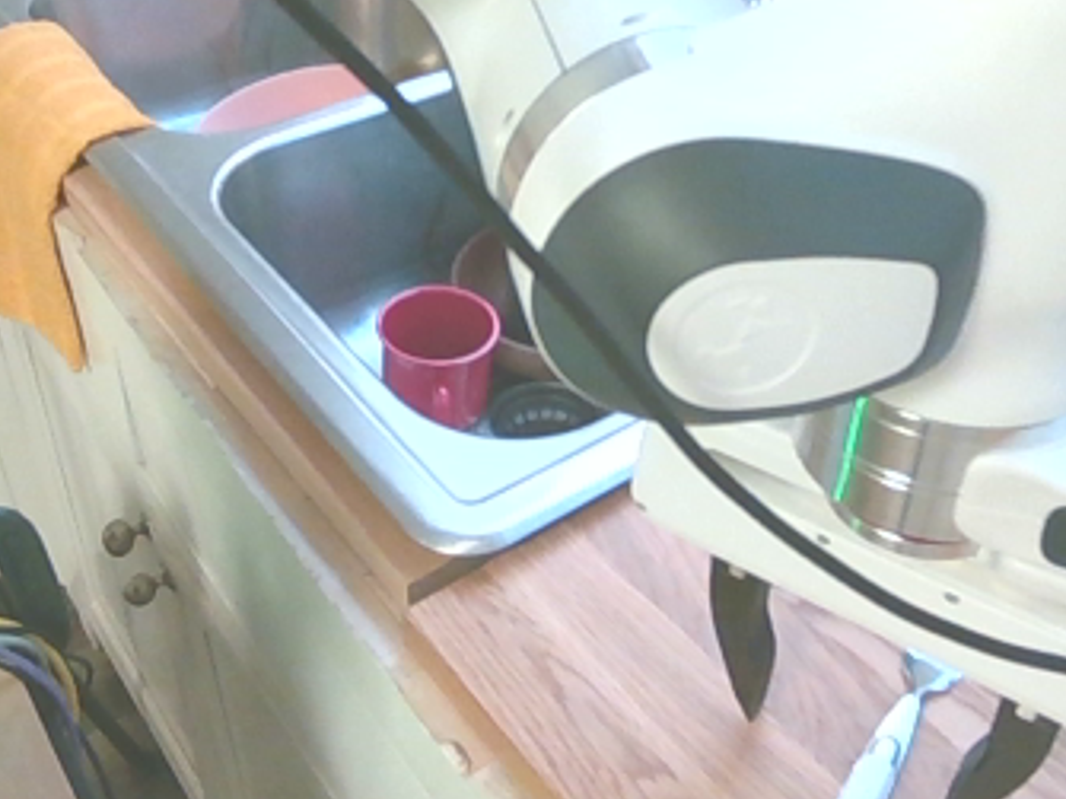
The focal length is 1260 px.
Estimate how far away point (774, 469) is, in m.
0.43
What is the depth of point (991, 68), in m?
0.29
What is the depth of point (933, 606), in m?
0.41
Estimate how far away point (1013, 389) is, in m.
0.34
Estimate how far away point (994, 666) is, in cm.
40.9
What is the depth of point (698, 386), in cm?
30.6
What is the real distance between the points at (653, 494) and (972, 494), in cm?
14.0
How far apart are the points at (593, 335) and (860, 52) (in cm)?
9.1
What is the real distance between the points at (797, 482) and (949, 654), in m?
0.07
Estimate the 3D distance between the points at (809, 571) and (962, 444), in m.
0.11
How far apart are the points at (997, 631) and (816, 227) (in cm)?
19.5
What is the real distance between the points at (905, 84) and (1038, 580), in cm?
16.9
